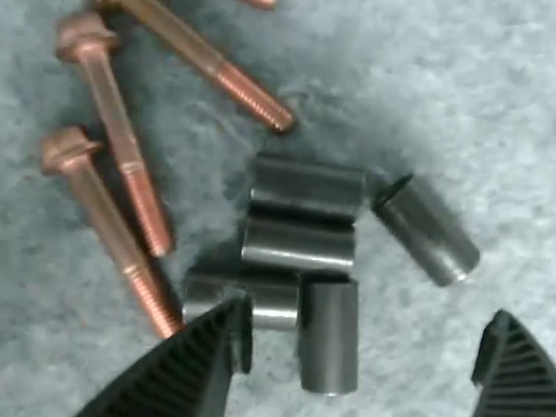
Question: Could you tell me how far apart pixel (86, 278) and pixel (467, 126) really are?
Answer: Approximately 133 mm

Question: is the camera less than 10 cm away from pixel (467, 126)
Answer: No

